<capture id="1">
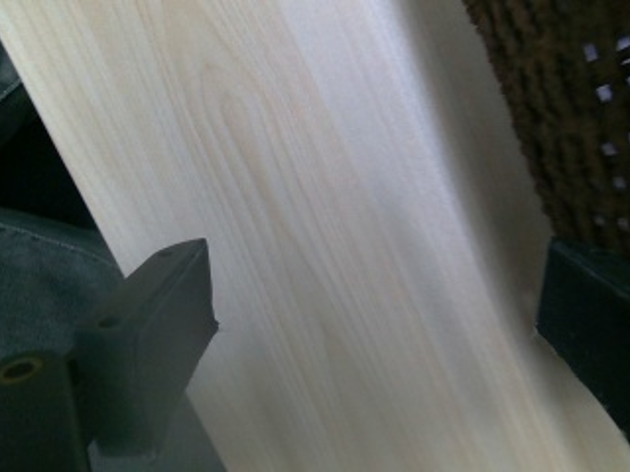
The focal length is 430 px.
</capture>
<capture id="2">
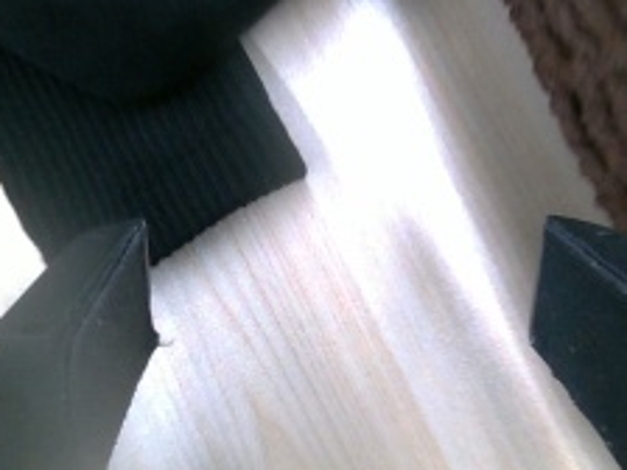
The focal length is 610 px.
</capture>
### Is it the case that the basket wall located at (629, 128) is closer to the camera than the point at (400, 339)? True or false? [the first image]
True.

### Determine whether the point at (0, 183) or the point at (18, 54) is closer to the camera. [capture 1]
The point at (18, 54).

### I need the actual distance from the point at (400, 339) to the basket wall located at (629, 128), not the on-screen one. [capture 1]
About 11.5cm.

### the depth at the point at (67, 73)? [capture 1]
About 17.7cm.

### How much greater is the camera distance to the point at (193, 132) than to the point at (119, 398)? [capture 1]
About 11.2cm.

